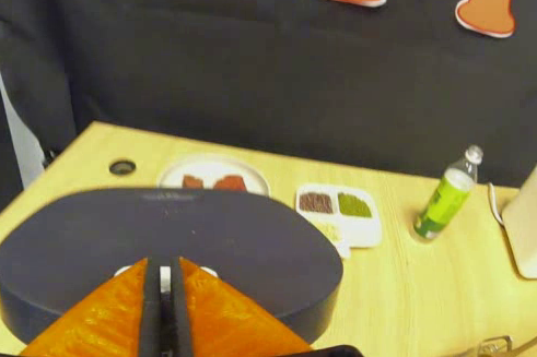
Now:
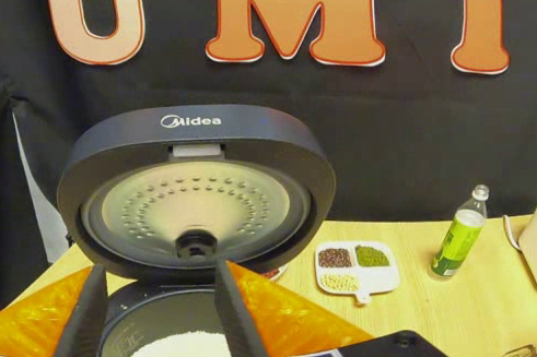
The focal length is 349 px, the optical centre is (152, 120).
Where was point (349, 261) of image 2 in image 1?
[330, 208]
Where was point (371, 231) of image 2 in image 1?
[355, 178]
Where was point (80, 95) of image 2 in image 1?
[61, 15]
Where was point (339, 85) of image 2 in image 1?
[335, 22]
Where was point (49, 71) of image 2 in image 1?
out of view
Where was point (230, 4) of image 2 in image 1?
out of view
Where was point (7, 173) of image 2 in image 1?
out of view
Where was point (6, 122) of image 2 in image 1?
out of view
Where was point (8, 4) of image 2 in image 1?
out of view
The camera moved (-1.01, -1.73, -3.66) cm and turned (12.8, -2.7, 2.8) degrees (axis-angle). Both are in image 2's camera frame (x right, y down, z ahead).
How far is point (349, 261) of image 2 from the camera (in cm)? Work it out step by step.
In image 1: (330, 208)
Lens distortion: too large to triangulate
Estimated depth ~ 52.0 cm
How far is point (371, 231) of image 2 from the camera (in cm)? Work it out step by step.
In image 1: (355, 178)
Lens distortion: too large to triangulate
Estimated depth ~ 60.1 cm
